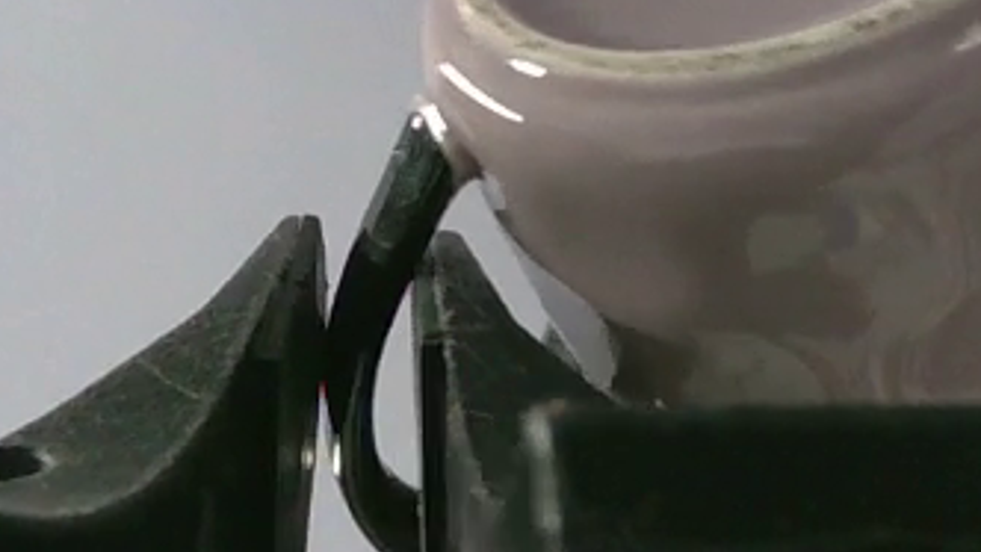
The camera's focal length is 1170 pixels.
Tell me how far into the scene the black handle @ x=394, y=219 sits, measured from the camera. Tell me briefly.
The depth is 0.135 metres.
